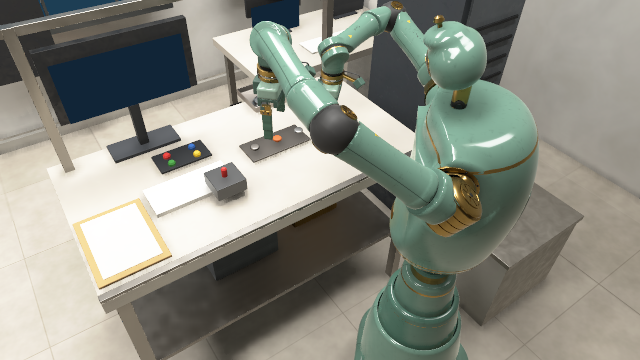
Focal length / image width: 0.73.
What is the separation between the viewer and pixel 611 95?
282.6cm

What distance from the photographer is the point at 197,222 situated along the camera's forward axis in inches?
61.60

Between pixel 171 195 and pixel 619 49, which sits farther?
pixel 619 49

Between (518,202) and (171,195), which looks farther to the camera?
(171,195)

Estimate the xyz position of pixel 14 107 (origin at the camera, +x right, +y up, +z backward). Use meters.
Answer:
(-2.052, 0.487, -3.179)

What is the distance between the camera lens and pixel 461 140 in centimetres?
101.3

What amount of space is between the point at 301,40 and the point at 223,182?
1454 millimetres

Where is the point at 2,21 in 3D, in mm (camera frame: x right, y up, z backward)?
(-1709, 853, -2547)

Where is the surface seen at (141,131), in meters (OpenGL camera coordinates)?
(-0.680, 0.185, -1.803)

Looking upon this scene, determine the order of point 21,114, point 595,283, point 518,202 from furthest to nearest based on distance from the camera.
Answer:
point 21,114 → point 595,283 → point 518,202

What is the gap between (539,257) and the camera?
2139 millimetres

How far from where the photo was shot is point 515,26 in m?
2.070

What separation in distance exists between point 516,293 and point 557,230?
15.61 inches

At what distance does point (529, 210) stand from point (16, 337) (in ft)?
7.924

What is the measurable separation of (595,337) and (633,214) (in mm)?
988

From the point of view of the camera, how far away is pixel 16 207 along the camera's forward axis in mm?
2770

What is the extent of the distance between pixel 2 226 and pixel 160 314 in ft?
4.726

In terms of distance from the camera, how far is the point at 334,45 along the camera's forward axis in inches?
50.91

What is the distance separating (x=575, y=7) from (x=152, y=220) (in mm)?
2677

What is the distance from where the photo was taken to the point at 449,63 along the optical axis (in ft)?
3.164

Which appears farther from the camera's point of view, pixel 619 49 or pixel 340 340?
pixel 619 49

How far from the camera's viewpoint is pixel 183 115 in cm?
349.2

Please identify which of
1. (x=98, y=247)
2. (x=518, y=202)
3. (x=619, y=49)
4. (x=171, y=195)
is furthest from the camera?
(x=619, y=49)
